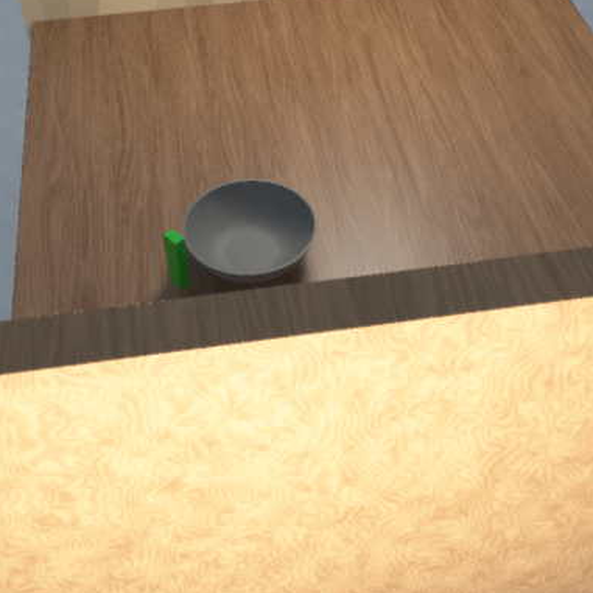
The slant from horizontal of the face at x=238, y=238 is 2 degrees.
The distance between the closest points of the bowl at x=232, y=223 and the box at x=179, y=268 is 5 millimeters.
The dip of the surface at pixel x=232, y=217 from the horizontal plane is 43 degrees.
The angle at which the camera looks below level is 50 degrees.
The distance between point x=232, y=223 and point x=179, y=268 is 105 millimeters.
